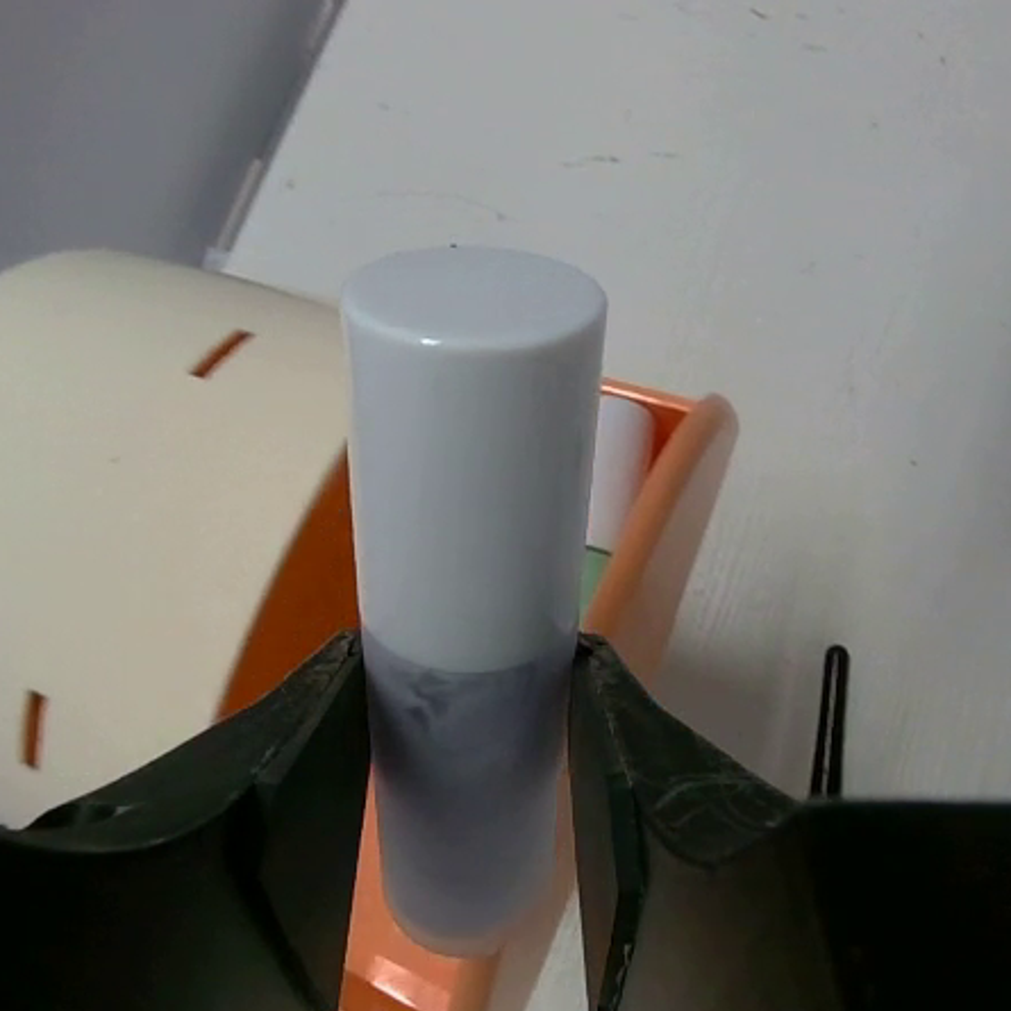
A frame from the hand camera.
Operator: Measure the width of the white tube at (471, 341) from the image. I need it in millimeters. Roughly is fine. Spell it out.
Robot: twenty-eight millimetres
